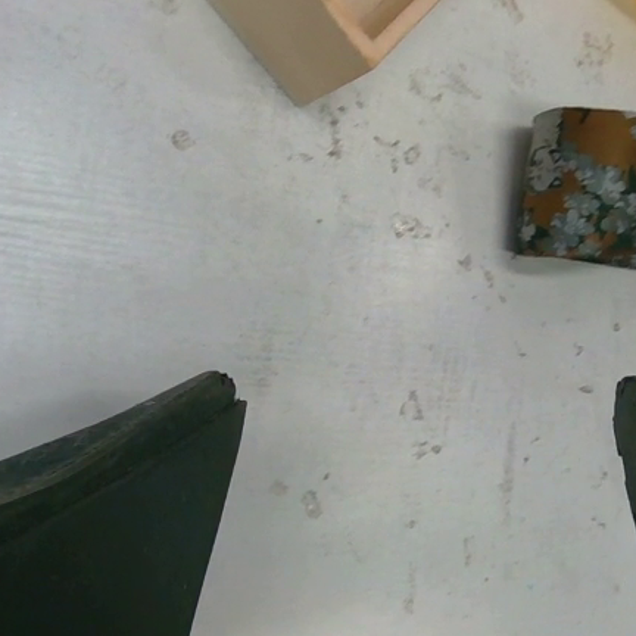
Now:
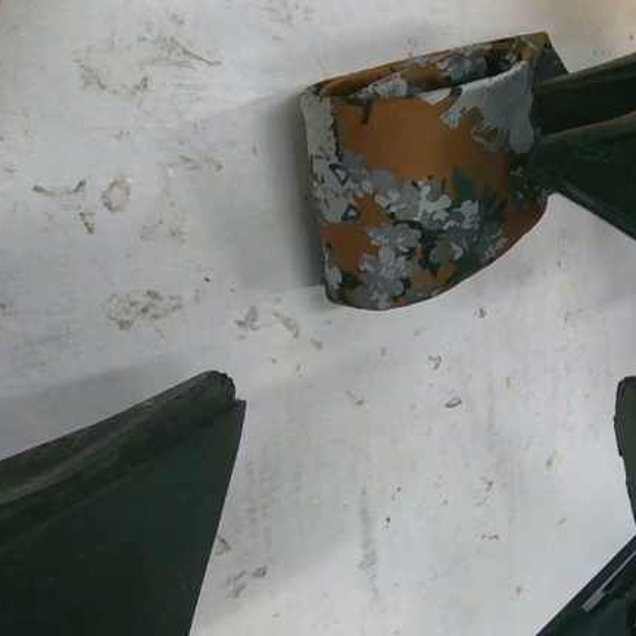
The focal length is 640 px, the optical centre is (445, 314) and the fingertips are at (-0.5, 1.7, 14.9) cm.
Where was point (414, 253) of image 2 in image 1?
[591, 218]
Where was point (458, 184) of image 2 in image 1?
[631, 179]
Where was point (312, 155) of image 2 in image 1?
[536, 149]
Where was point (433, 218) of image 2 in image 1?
[610, 195]
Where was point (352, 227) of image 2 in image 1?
[553, 193]
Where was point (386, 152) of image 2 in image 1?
[591, 143]
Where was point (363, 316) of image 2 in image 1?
[535, 290]
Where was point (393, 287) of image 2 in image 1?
[571, 240]
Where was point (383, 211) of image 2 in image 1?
[578, 183]
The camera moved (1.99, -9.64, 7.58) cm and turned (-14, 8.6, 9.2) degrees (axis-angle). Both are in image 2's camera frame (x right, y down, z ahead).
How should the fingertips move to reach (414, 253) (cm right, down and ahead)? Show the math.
In image 1: (591, 218)
Lens distortion: small
Without the rotation = (591, 218) rotated by (14, -8.6, -9.2) degrees = (468, 37)
Parallax in y = 37 - 253 = -216 px
Pixels from centre = 37 - 314 = -277 px
Depth = (focal length * move down - pixels from centre * move ahead) / parallax = (640 * (-9.64) - (-277) * 7.58) / (-216) = (-6169.6 - (-2099.66)) / (-216) = -4069.94 / (-216) = 18.8 cm
Right of the camera = (x - centre x) * depth / focal length = (414 - 445) * 18.8 / 640 = -0.9 cm
Down from the camera = (y - centre y) * depth / focal length = (253 - 314) * 18.8 / 640 = -1.8 cm
Offset = (right, down, depth) - fingertips = (-0.9, -1.8, 18.8) - (-0.5, 1.7, 14.9) = (-0.4, -3.5, 3.9) cm
Is that point where the fingertips would close? no
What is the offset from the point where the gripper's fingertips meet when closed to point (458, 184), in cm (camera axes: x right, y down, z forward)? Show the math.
In image 1: (631, 179)
Lens distortion: small
Without the rotation = (631, 179) rotated by (14, -8.6, -9.2) degrees = (504, -12)
Parallax in y = -12 - 184 = -196 px
Pixels from centre = -12 - 314 = -326 px
Depth = (focal length * move down - pixels from centre * move ahead) / parallax = (640 * (-9.64) - (-326) * 7.58) / (-196) = (-6169.6 - (-2471.08)) / (-196) = -3698.52 / (-196) = 18.9 cm
Right of the camera = (x - centre x) * depth / focal length = (458 - 445) * 18.9 / 640 = 0.4 cm
Down from the camera = (y - centre y) * depth / focal length = (184 - 314) * 18.9 / 640 = -3.8 cm
Offset = (right, down, depth) - fingertips = (0.4, -3.8, 18.9) - (-0.5, 1.7, 14.9) = (0.9, -5.5, 4.0) cm
Is that point where the fingertips would close? no
